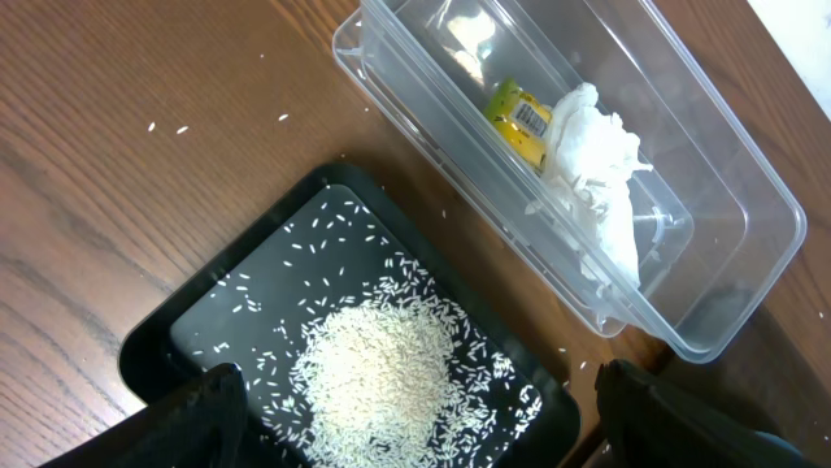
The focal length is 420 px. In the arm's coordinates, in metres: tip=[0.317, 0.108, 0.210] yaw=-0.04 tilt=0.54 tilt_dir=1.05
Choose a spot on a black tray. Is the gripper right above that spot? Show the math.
Black tray: pixel (188, 325)
Where the gripper would land: (335, 286)
Error right in the image ≈ -0.097 m
Error up in the image ≈ -0.025 m
Image right, in the arm's axes = (cos(yaw), sin(yaw)) = (cos(-0.04), sin(-0.04)) = (0.999, -0.040)
Image up, in the arm's axes = (-sin(yaw), cos(yaw)) = (0.040, 0.999)
Move = error right × image right + error up × image up = -0.097 × (0.999, -0.040) + (-0.025) × (0.040, 0.999) = (-0.098, -0.021) m
New position = tip + move = (0.317, 0.108) + (-0.098, -0.021) = (0.219, 0.087) m
Length of the move = √((-0.098)² + (-0.021)²) = 0.100 m
Lined up (within 0.02 m)? 0.100 ≥ 0.02, so no
